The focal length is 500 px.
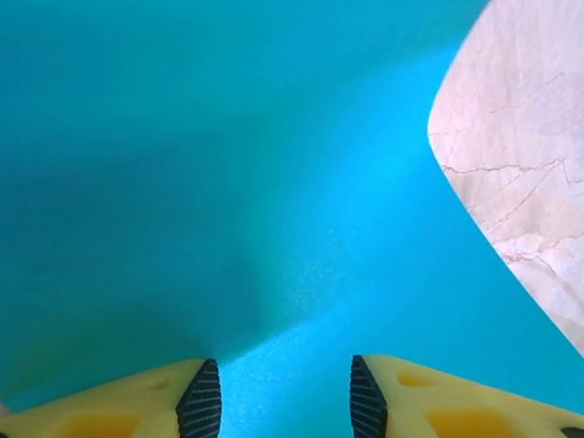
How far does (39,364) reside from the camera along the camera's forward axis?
2.73 inches

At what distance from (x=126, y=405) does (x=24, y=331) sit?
0.02m

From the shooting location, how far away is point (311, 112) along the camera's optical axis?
88 mm

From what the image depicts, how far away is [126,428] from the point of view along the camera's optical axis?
0.07m

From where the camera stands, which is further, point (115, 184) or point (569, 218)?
point (569, 218)

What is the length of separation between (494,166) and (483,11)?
46 mm

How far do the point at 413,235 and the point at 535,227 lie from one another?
8.4cm

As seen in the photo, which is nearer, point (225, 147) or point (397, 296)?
point (225, 147)

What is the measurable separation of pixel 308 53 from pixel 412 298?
0.07m

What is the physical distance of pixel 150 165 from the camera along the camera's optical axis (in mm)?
70

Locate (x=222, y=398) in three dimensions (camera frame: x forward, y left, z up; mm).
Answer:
(97, 14, -35)

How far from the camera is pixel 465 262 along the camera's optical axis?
0.13 meters

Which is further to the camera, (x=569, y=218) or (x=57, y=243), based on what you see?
(x=569, y=218)

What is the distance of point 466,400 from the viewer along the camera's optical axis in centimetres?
7.2

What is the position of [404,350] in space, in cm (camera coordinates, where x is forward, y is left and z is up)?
(12.8, -2.9, -3.3)

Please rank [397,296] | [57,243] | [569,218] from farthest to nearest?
[569,218] → [397,296] → [57,243]

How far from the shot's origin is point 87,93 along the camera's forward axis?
61 millimetres

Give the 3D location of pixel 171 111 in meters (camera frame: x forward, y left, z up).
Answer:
(0.070, 0.017, 0.015)

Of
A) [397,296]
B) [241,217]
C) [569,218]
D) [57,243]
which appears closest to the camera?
[57,243]

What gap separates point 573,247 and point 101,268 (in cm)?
20.8

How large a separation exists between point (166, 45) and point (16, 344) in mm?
45

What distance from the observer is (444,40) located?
0.358 ft

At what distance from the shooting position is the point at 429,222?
0.399ft
